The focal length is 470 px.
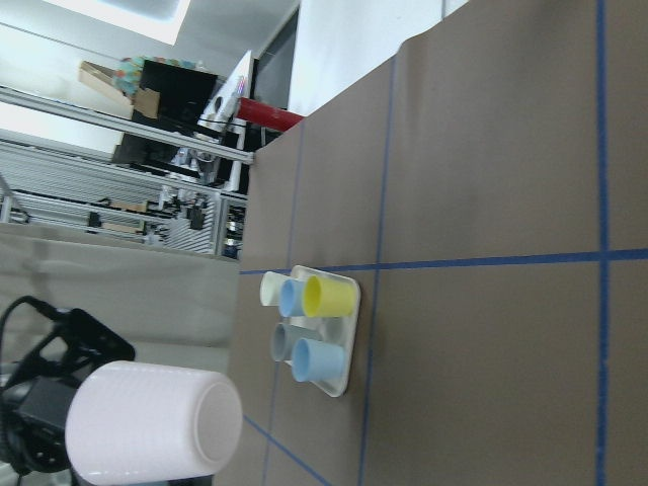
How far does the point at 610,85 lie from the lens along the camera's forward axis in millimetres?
485

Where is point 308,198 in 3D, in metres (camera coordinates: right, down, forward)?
(-0.041, -0.102, 1.122)

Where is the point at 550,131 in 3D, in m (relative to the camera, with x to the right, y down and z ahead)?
(0.261, -0.128, 0.542)

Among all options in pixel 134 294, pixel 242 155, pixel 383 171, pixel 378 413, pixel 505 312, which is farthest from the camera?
pixel 134 294

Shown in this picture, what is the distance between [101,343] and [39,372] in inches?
2.34

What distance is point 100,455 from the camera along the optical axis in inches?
13.90

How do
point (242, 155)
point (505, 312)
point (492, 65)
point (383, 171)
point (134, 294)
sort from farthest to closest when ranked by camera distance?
point (134, 294) → point (242, 155) → point (383, 171) → point (492, 65) → point (505, 312)

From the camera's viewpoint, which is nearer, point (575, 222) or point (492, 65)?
point (575, 222)

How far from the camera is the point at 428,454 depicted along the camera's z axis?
63.2cm

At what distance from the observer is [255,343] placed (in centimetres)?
128.0

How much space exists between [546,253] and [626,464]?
0.21 meters

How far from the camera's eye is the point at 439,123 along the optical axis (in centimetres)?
72.4

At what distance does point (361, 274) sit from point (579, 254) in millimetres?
421

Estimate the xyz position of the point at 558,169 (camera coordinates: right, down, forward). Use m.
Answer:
(0.261, -0.081, 0.524)

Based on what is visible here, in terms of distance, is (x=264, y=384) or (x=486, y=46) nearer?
(x=486, y=46)

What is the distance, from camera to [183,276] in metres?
1.96

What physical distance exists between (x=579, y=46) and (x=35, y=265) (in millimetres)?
1853

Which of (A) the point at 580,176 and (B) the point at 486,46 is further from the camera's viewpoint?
(B) the point at 486,46

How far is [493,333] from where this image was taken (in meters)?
0.57

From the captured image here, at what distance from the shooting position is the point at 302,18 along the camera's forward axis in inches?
65.78

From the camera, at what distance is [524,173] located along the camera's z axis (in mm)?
565

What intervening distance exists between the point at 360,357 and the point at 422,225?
26.2 cm

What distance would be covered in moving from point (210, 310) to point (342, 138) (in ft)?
4.07
